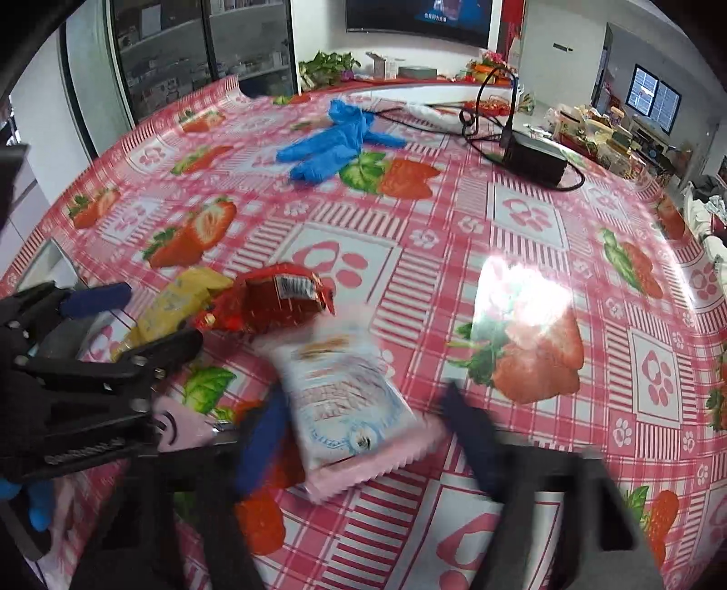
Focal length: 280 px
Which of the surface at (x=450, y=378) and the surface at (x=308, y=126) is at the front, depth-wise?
Looks like the surface at (x=450, y=378).
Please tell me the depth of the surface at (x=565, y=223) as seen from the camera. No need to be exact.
The camera is 20 centimeters from the surface at (x=565, y=223).
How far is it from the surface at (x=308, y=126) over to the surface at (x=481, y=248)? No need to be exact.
I get 28 centimeters.
